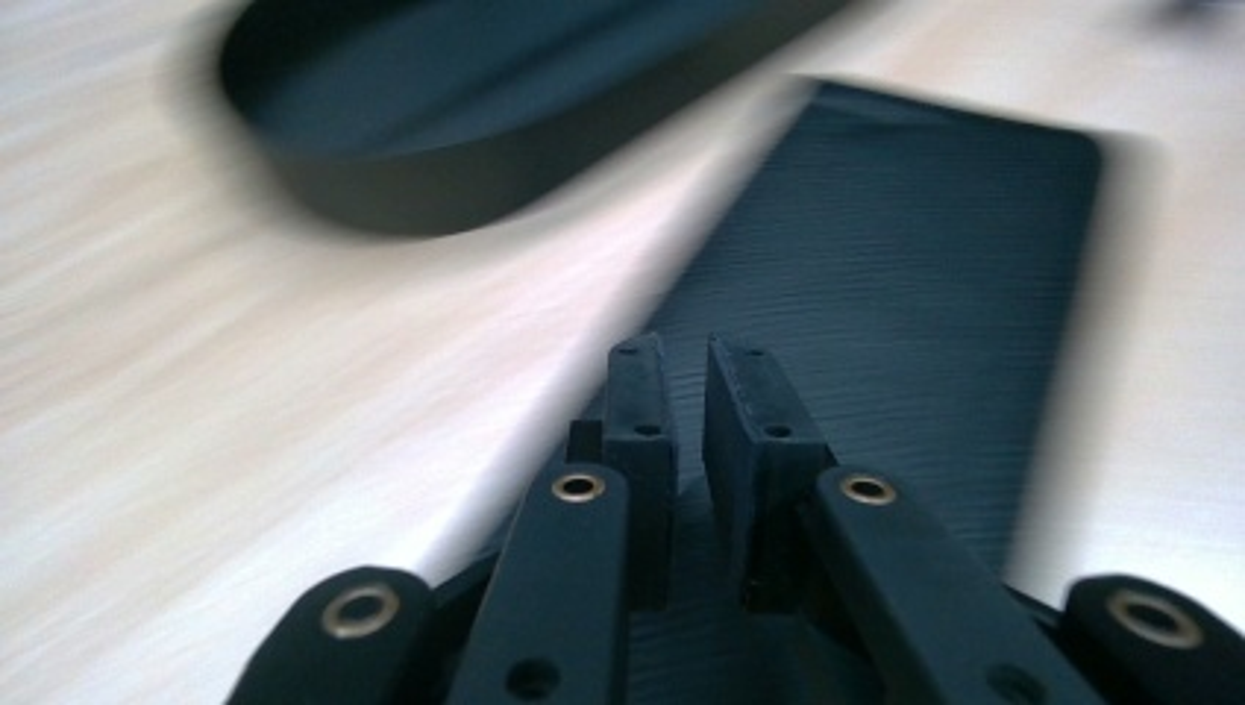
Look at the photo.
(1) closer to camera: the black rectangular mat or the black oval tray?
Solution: black rectangular mat
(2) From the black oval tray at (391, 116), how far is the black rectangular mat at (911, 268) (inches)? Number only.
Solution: 7.3
